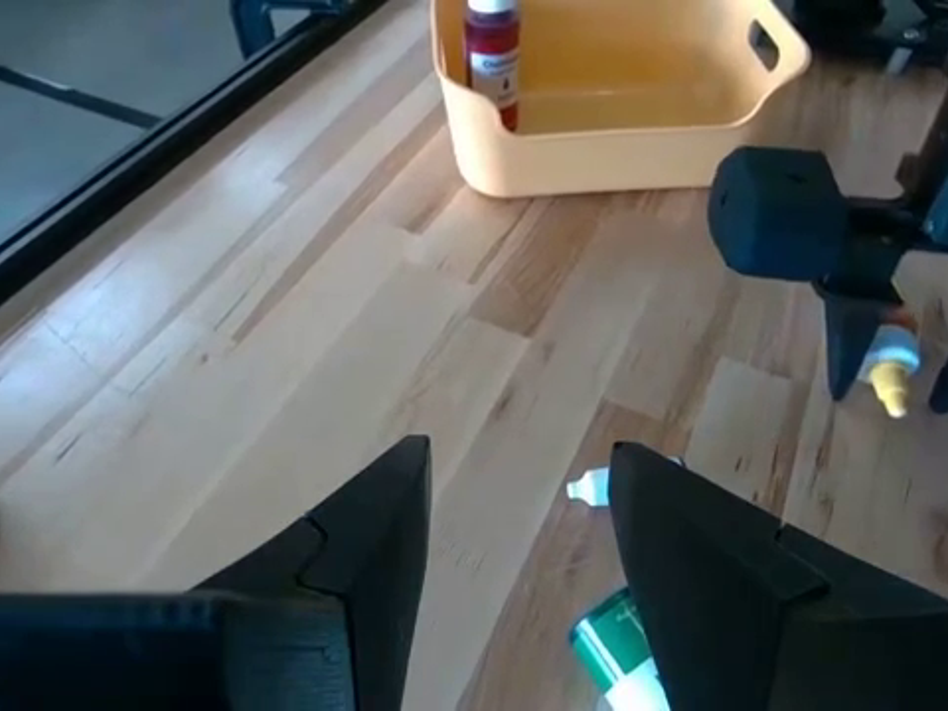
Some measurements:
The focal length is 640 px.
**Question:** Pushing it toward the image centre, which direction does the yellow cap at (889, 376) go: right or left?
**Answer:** left

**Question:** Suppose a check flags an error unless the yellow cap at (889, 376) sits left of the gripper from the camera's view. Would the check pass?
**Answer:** no

